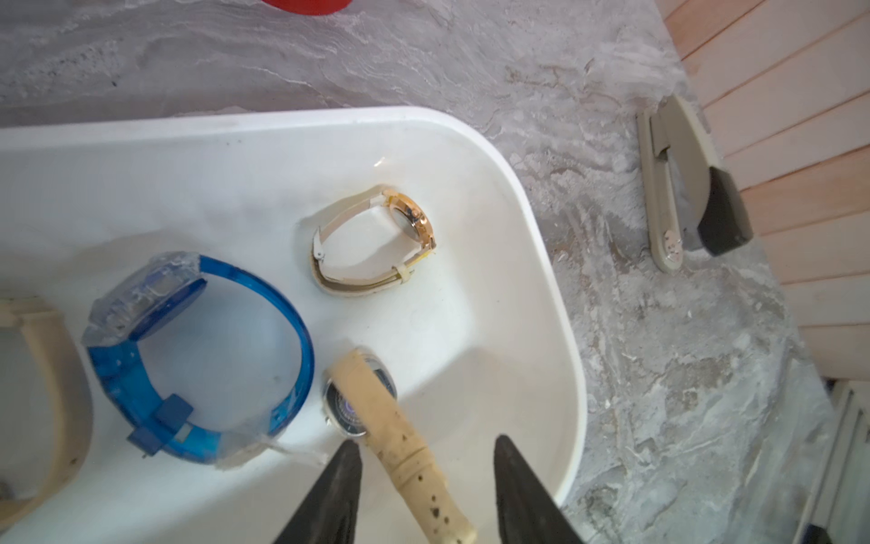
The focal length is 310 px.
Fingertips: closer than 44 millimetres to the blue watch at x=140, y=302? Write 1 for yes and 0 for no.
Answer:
0
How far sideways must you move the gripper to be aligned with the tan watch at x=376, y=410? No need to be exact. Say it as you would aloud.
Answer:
Left twenty-two millimetres.
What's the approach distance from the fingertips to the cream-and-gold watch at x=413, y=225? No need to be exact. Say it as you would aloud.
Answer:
Ninety-three millimetres.
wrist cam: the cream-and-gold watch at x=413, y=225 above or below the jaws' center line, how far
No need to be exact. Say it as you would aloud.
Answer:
Up thirty-eight millimetres.
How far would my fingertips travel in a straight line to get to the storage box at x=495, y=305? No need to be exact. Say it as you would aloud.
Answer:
Eighty-four millimetres.
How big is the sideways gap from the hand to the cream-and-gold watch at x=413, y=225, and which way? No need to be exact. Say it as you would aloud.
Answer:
Left seven millimetres.
